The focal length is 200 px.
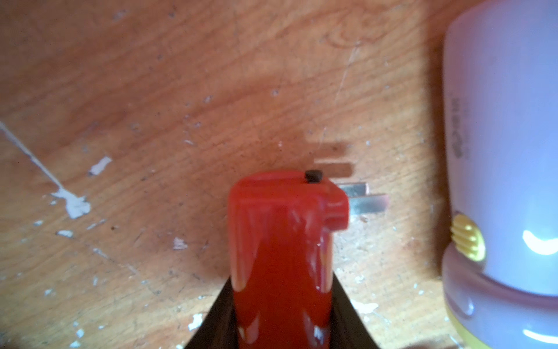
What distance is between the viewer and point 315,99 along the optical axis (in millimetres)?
77

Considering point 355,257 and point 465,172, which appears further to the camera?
point 355,257

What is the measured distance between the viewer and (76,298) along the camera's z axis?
9.2cm

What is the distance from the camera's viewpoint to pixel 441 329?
11.7cm

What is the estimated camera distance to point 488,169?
0.067 meters

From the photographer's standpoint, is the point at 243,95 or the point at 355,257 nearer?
the point at 243,95

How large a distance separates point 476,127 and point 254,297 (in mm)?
93

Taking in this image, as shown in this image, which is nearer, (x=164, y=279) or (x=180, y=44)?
(x=180, y=44)

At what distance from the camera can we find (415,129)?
8.3cm

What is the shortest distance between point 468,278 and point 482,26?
0.088 meters

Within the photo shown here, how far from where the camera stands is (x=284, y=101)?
0.076 metres

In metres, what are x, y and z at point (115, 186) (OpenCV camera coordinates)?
(-0.068, 0.007, 0.079)

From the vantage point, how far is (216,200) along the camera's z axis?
8.4cm

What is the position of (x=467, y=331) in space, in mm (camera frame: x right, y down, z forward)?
(78, 64, 82)

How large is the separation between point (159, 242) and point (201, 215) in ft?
0.076

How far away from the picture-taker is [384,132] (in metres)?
0.082

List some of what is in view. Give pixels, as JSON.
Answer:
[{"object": "red flashlight", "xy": [280, 242]}]

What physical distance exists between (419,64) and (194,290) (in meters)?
0.136
